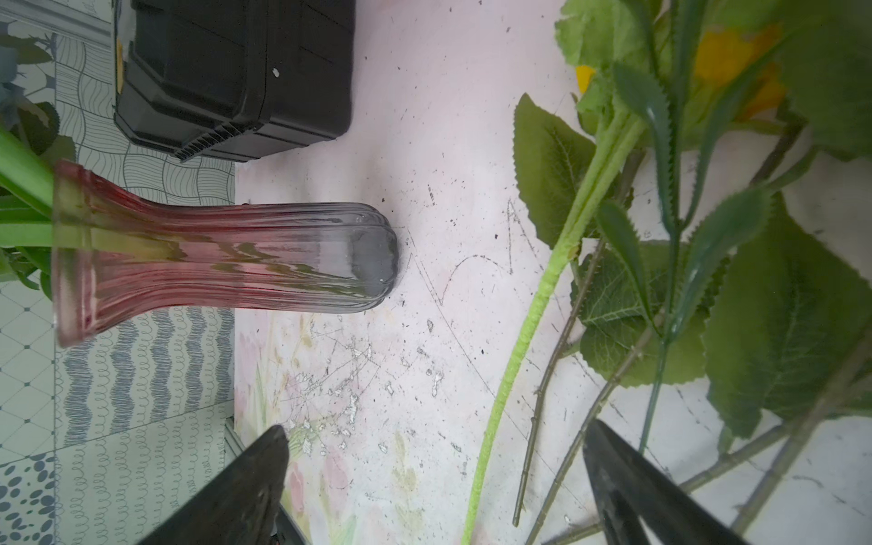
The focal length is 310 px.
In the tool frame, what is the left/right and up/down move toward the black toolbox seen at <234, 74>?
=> left by 17 cm; up by 11 cm
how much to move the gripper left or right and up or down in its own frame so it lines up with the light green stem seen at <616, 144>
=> right by 7 cm; up by 7 cm
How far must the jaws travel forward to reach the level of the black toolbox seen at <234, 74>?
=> ~24 cm
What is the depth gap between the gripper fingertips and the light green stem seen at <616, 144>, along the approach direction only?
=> ~6 cm
